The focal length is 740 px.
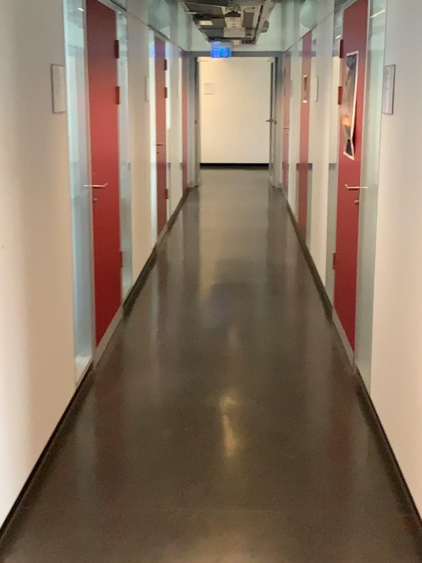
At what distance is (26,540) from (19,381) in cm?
56

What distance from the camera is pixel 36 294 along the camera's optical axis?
125 inches

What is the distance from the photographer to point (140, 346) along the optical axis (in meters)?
4.71

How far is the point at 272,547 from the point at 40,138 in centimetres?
184

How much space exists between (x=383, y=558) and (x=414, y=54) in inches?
71.5

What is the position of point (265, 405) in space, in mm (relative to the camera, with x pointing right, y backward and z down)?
(280, -3849, 629)

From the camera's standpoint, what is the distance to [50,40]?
10.2 ft

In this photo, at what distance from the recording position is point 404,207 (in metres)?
2.88

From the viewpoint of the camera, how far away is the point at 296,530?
2.81 meters

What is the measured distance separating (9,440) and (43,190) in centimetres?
106

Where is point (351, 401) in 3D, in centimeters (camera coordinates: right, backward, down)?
(73, -386, 61)

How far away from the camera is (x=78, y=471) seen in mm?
3203

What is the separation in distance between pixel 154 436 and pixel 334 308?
1.90 metres

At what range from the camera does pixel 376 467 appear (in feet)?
10.6

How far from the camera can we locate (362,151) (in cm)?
380

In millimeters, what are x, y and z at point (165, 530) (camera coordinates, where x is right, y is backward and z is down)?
(-169, -2813, 911)

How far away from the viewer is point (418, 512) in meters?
2.70
